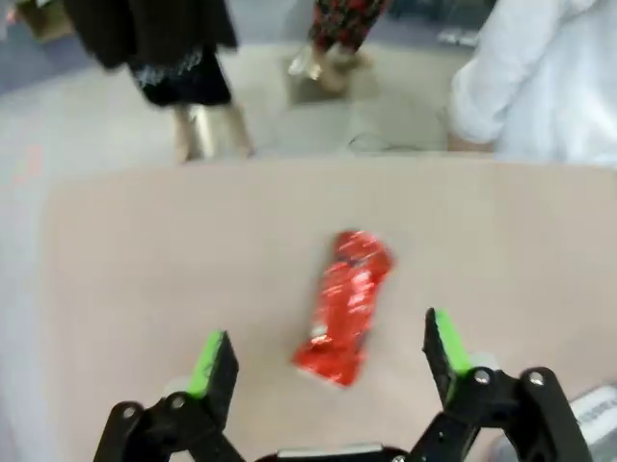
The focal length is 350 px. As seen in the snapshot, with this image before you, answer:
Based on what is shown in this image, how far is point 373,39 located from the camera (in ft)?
5.076

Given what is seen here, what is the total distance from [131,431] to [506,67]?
0.555 metres

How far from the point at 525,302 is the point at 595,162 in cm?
28.8

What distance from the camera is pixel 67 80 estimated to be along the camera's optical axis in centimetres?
125.5

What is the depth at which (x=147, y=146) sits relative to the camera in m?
1.219

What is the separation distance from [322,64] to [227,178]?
1.241 meters

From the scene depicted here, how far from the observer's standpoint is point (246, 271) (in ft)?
0.971

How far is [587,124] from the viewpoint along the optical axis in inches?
14.44

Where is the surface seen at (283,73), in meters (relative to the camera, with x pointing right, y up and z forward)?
(-0.108, 0.713, 1.420)

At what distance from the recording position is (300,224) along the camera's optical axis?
12.32 inches

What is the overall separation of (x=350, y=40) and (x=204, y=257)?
1155 mm

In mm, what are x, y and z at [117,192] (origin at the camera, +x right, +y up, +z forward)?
(-184, 43, 301)

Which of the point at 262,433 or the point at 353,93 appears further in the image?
the point at 353,93

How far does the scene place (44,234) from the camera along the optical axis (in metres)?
0.280

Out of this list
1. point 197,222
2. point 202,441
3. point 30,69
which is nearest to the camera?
point 202,441

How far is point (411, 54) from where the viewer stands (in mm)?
1558

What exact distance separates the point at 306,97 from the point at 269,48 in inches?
13.19

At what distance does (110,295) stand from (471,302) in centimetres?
33.7

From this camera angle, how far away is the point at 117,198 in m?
0.299

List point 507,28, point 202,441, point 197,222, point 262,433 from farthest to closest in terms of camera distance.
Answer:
point 507,28 → point 197,222 → point 262,433 → point 202,441

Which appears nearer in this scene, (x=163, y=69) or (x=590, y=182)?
(x=590, y=182)

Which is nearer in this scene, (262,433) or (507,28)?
(262,433)

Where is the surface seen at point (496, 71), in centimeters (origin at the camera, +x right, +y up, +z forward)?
(27.8, 24.4, 42.7)
